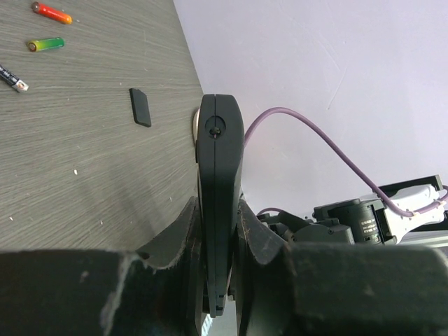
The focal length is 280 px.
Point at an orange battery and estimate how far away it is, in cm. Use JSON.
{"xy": [47, 12], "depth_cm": 29.5}
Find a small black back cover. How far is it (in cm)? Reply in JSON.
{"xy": [141, 110], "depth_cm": 42.9}
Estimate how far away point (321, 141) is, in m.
0.758
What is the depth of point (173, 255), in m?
0.072
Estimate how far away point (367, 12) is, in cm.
65.4
